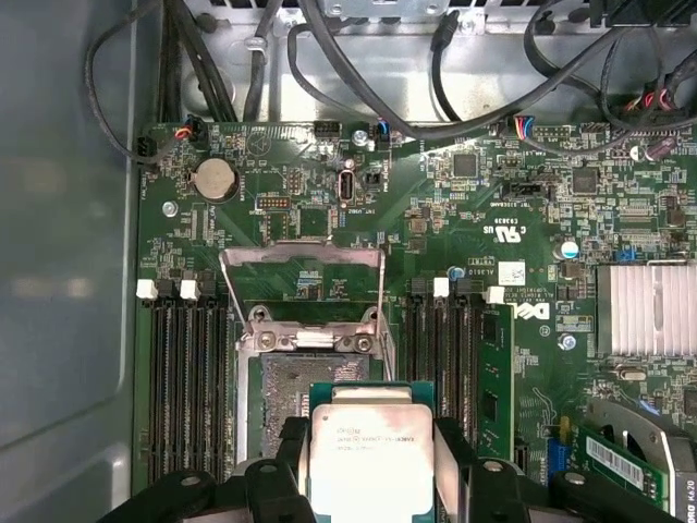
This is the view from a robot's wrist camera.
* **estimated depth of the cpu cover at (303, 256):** 21.1 centimeters.
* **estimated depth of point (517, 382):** 20.7 centimeters.
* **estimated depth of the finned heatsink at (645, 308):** 19.4 centimeters.
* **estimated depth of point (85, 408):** 18.0 centimeters.
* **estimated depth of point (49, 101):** 15.5 centimeters.
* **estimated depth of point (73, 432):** 17.2 centimeters.
